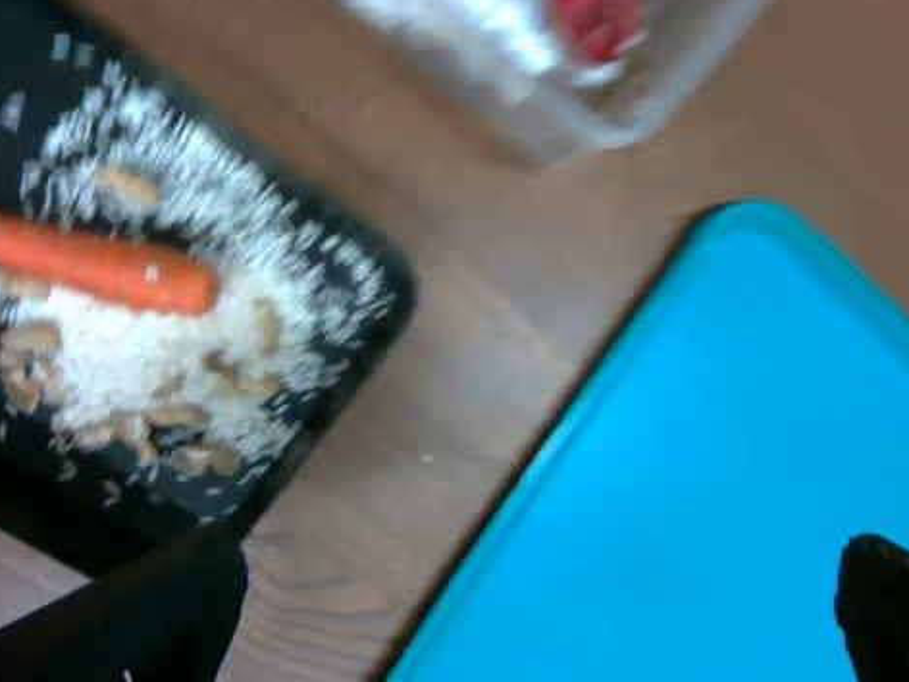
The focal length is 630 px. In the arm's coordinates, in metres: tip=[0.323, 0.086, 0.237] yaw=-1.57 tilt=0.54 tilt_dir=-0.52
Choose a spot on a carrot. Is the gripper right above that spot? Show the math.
Carrot: at (81, 261)
Spot straight below the gripper: (407, 404)
Gap right in the picture ≈ -0.139 m
Gap up in the picture ≈ 0.066 m
Picture right, in the arm's axes = (cos(yaw), sin(yaw)) = (cos(-1.57), sin(-1.57)) = (0.001, -1.000)
Picture up, in the arm's axes = (-sin(yaw), cos(yaw)) = (1.000, 0.001)
Move = gap right × picture right + gap up × picture up = -0.139 × (0.001, -1.000) + 0.066 × (1.000, 0.001) = (0.066, 0.139) m
New position = tip + move = (0.323, 0.086) + (0.066, 0.139) = (0.389, 0.225) m
Distance to move = √(0.066² + 0.139²) = 0.154 m
Lined up (within 0.02 m)? 0.154 ≥ 0.02, so no
